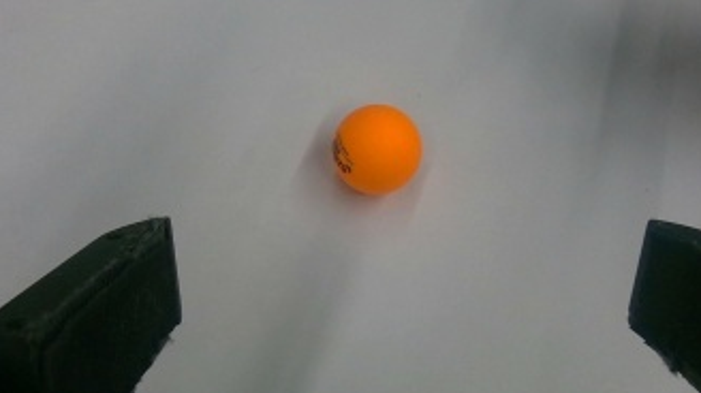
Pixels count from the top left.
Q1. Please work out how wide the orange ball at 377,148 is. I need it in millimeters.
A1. roughly 37 mm

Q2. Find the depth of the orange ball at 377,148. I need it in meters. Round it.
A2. roughly 0.20 m

